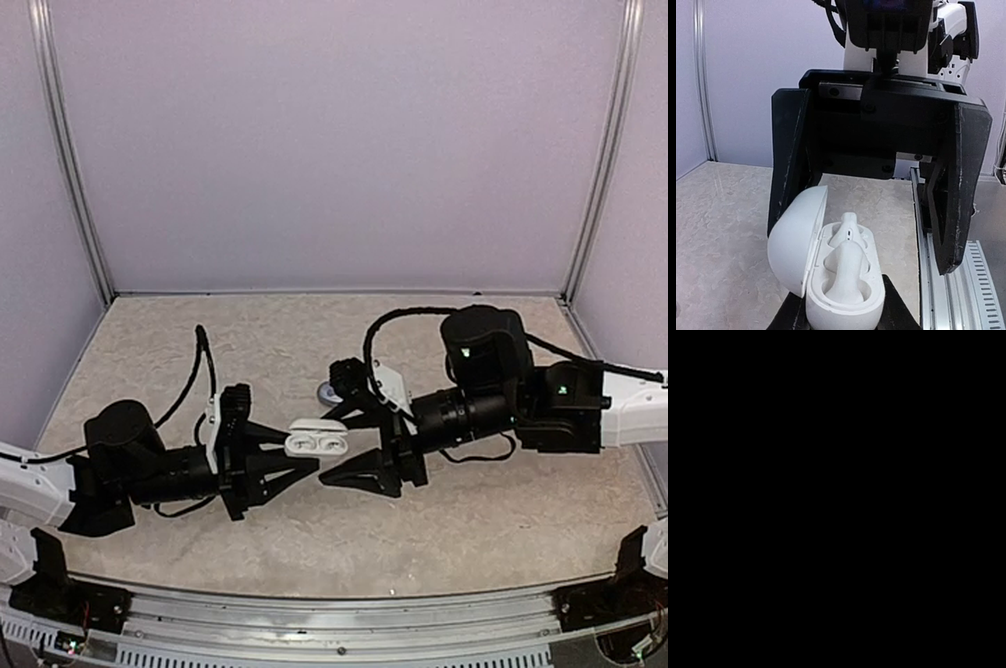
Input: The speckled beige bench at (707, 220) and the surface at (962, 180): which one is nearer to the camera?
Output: the surface at (962, 180)
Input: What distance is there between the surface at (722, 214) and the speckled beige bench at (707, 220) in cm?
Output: roughly 3.8 cm
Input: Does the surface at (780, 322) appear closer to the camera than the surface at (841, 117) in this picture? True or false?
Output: true
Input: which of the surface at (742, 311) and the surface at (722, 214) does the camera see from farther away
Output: the surface at (722, 214)
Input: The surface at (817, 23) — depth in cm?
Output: roughly 62.3 cm
